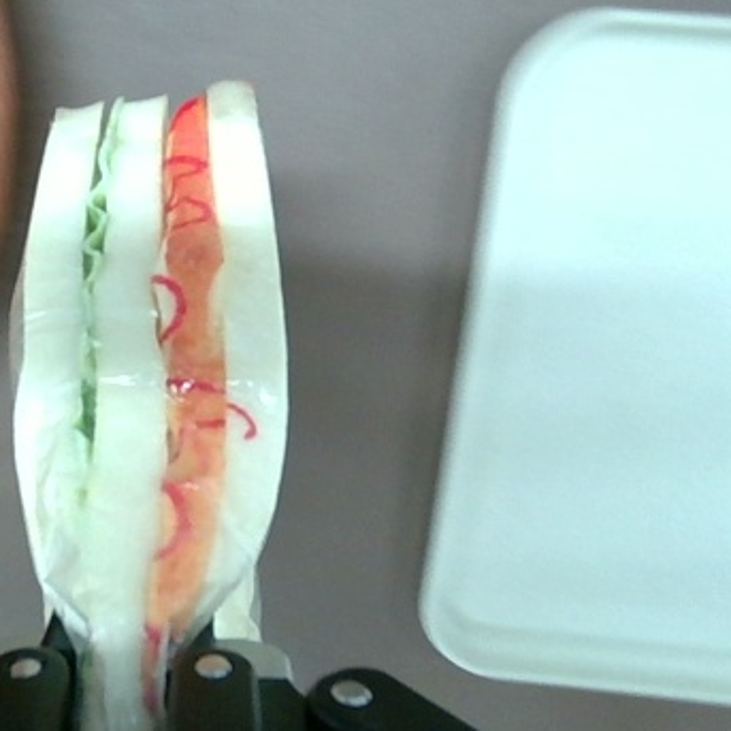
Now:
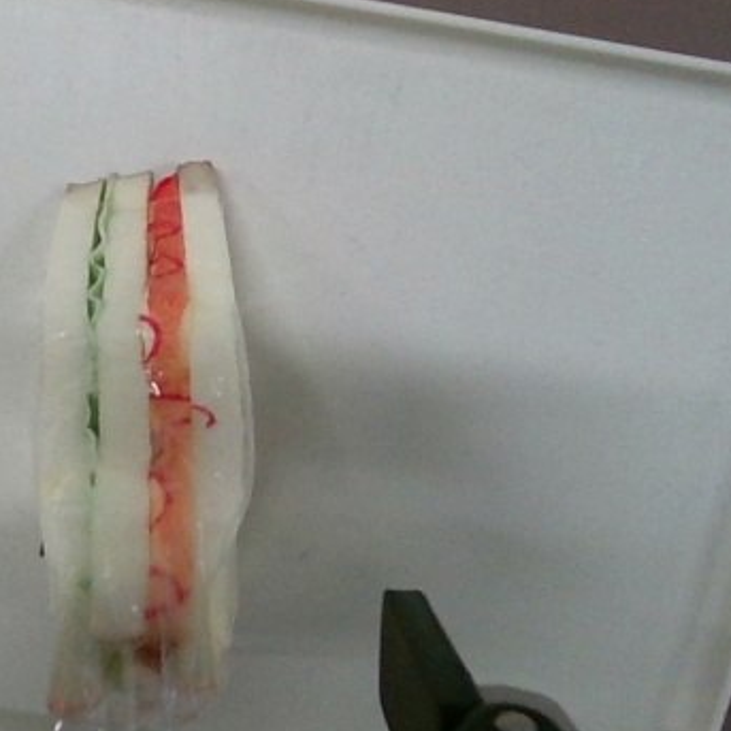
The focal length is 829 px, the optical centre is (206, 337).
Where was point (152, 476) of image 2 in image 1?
moved
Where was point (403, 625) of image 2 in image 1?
on the gripper
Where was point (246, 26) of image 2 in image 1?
out of view
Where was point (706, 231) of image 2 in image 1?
out of view
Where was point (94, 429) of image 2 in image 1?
moved
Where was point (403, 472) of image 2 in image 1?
out of view
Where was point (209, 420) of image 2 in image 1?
moved
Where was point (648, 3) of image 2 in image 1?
out of view
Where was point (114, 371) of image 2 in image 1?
moved
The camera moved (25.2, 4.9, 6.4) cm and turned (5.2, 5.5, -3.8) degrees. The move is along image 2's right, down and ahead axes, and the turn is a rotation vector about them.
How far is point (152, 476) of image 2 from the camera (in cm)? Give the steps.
Match in image 1: it moved, so can't triangulate
Depth ~ 19.0 cm
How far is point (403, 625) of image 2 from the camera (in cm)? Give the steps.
Match in image 1: it moves with the camera, so can't triangulate
Depth ~ 13.1 cm
